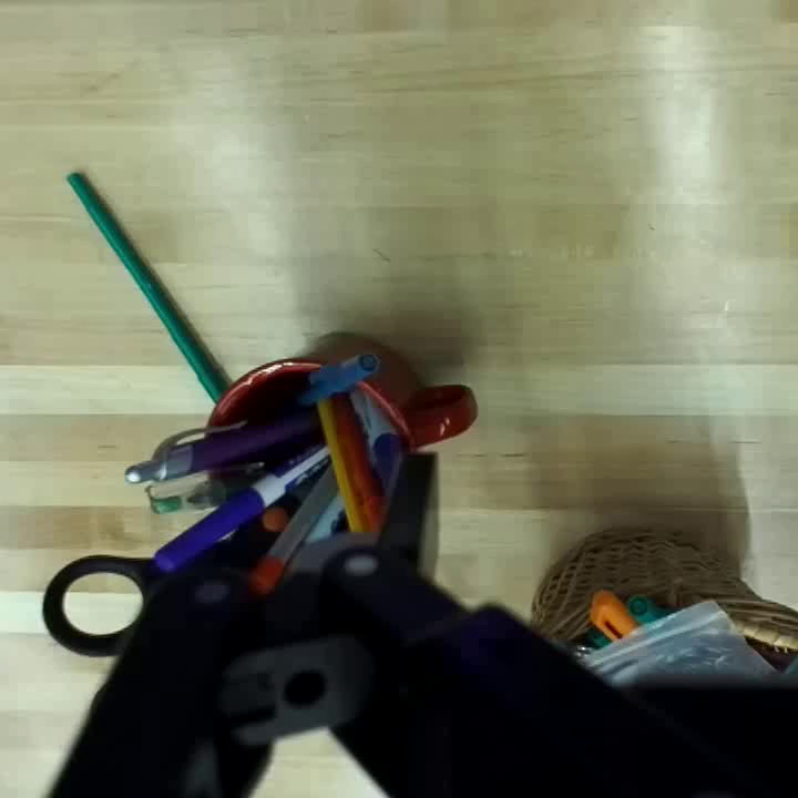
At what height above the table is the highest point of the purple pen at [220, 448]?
Approx. 11.6 cm.
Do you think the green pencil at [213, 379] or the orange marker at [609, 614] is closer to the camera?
The orange marker.
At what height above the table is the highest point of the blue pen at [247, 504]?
Approx. 12.8 cm.
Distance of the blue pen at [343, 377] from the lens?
Approx. 32.9 cm.
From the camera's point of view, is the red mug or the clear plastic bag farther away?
The red mug.
